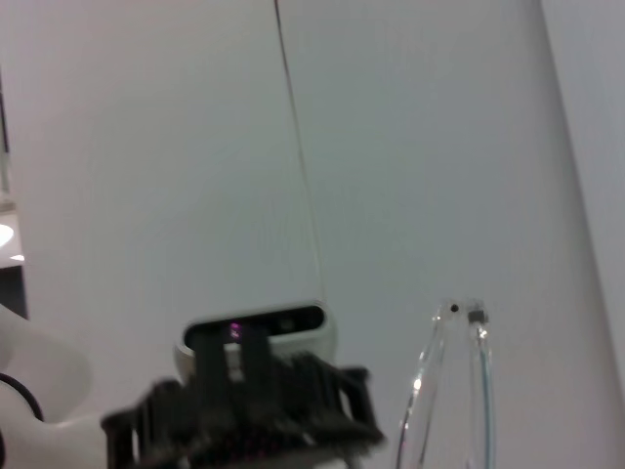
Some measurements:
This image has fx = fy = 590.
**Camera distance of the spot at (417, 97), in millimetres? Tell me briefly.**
Looks like 788 mm.

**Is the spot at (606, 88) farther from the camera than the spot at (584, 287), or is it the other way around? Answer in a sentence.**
It would be the spot at (584, 287).

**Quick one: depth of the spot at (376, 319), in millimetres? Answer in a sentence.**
It's 784 mm away.

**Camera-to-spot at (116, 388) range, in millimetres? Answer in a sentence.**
It's 780 mm away.

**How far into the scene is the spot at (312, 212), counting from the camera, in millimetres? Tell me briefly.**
794 mm or so.

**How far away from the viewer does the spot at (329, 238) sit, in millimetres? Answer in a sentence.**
It's 791 mm away.

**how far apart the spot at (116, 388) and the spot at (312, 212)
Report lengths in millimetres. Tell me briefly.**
About 346 mm apart.

